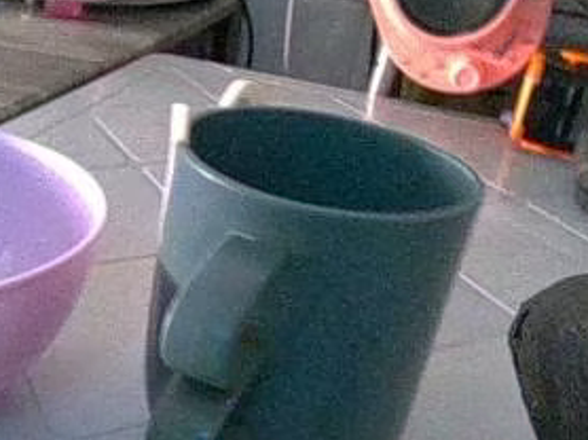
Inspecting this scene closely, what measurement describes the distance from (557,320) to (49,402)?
18.3 cm

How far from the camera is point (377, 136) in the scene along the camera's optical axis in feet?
0.823

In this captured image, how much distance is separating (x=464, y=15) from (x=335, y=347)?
1.645 feet

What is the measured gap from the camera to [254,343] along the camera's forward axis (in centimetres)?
18.2

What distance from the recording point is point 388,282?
0.191m

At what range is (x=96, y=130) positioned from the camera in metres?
0.502

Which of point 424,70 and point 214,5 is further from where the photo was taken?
point 214,5

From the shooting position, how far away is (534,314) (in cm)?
10.0

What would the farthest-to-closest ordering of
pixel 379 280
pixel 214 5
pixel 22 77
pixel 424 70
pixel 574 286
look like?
pixel 214 5 > pixel 424 70 > pixel 22 77 > pixel 379 280 > pixel 574 286

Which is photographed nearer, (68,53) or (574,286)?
(574,286)

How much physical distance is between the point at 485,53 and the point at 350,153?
17.14 inches

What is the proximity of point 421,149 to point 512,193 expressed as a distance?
29.1cm

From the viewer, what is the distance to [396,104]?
689mm

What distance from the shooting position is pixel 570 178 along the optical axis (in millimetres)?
570

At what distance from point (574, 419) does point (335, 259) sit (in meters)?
0.096

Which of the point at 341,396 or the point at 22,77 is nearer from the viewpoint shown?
the point at 341,396

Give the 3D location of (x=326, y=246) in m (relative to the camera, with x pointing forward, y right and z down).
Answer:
(0.181, 0.006, 0.005)

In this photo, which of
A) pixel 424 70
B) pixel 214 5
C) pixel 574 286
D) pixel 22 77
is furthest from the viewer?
pixel 214 5

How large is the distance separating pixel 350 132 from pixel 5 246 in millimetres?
111

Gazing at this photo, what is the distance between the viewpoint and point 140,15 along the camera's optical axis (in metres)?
0.821

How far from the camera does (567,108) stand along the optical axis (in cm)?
59.9

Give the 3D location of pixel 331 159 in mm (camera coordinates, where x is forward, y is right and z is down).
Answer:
(252, 10, -18)

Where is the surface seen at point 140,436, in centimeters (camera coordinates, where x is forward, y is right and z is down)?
(23.6, -4.4, 6.1)
